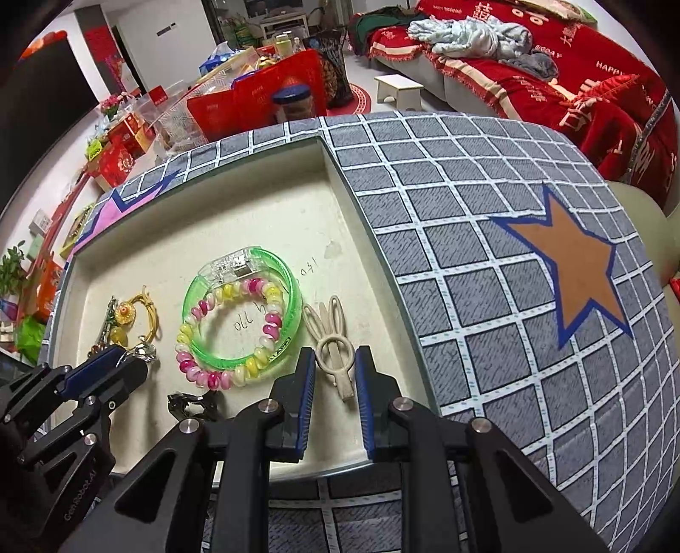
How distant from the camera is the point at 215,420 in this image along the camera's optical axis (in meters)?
0.120

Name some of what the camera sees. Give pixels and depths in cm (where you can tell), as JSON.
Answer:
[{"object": "orange star", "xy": [578, 277]}, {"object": "cream rabbit-ear hair clip", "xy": [330, 340], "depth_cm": 13.2}, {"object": "grey checked cloth", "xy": [489, 238], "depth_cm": 15.8}]

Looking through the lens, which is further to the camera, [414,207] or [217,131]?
[217,131]

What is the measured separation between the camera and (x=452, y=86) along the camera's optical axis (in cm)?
87.9

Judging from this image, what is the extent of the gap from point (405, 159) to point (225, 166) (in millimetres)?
153

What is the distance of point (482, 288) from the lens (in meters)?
0.142

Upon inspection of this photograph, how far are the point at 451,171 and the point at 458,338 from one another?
0.483 feet

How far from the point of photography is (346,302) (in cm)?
14.8

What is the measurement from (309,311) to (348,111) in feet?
2.400

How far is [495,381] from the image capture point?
0.117 metres

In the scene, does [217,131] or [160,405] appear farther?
[217,131]

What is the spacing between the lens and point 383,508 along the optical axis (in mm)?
95

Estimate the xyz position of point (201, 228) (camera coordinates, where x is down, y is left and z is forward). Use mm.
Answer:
(-51, 108, 192)

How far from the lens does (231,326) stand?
0.149 metres

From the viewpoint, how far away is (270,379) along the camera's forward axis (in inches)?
5.15

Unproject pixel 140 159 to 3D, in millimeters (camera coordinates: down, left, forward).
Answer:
(-1141, 1679, 1596)

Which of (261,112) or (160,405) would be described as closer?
(160,405)

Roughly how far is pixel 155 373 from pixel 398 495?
0.539ft
